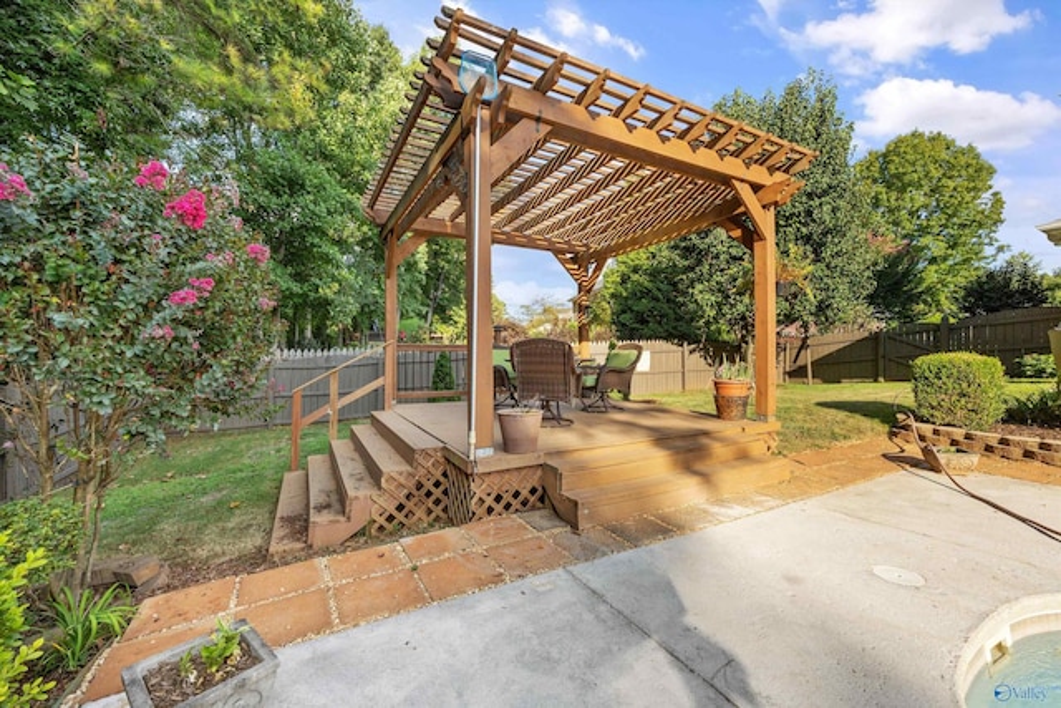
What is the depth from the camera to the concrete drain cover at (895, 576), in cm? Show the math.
Edges: (871, 569), (925, 583)
Actual span parallel to the image plane ≈ 30.2 cm
Apparent span = √((925 - 871)² + (583 - 569)²) = 56 px
Focal length ≈ 430 px
Distance = focal length × actual span / apparent span = 430 × 30.2 / 56 = 231.9 cm
